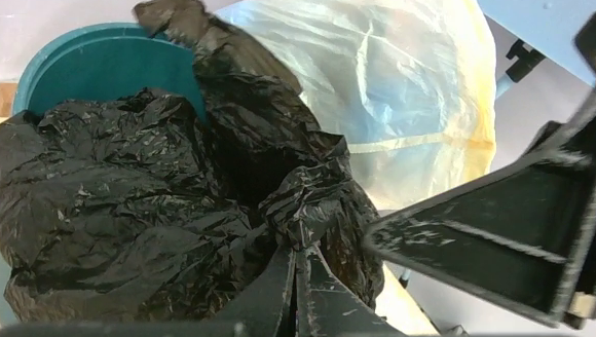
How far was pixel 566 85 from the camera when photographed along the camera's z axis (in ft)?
2.187

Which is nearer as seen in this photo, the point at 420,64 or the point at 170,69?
the point at 170,69

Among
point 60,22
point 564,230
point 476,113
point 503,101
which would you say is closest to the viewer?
point 564,230

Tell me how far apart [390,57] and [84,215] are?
1.150 ft

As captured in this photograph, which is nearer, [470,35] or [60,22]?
[470,35]

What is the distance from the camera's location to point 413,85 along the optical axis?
45.8 centimetres

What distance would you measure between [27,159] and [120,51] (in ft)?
0.519

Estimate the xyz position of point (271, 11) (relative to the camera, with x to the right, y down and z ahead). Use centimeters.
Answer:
(-2.9, -17.5, 50.7)

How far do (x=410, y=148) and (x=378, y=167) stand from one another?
0.134 ft

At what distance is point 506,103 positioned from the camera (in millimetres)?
715

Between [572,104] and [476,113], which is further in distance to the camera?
[572,104]

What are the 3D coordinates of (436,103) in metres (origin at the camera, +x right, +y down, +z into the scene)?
(0.140, -0.066, 0.452)

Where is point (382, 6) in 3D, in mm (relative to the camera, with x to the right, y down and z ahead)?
(90, -172, 480)

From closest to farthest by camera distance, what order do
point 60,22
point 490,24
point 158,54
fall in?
point 158,54
point 60,22
point 490,24

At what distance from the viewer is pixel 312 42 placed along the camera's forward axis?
18.98 inches

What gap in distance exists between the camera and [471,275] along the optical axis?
0.578 feet

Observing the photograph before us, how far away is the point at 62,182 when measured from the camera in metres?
0.211

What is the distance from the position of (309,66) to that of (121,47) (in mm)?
201

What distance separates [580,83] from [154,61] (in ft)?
1.990

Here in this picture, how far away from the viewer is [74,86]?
33.6cm

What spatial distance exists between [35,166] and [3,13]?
39.9 centimetres

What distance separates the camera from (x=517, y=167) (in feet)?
0.571

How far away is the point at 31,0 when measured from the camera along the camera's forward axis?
0.522 m
